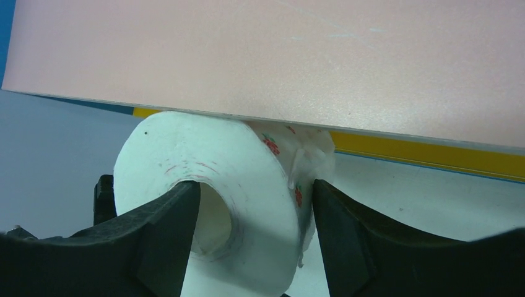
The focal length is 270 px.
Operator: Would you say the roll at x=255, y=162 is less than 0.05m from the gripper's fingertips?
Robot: Yep.
